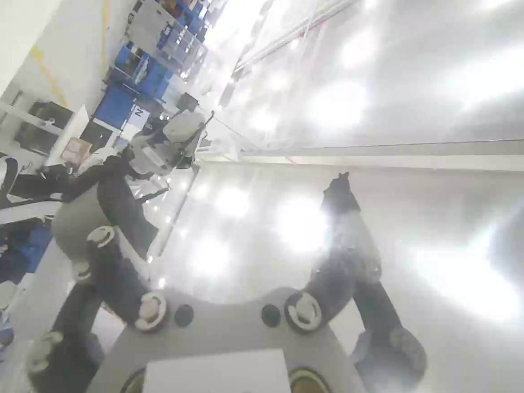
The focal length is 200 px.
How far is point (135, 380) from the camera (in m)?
0.05
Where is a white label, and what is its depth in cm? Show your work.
Position in the image: (250, 381)
Opposite edges: (145, 380), (288, 380)
Size in the image = 288 - 145 = 143 px
Actual size ≈ 3.6 cm
Depth = focal length * actual size / size in the image = 200 * 3.6 / 143 = 5.0 cm
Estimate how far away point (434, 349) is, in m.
1.42
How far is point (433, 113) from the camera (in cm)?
201.2
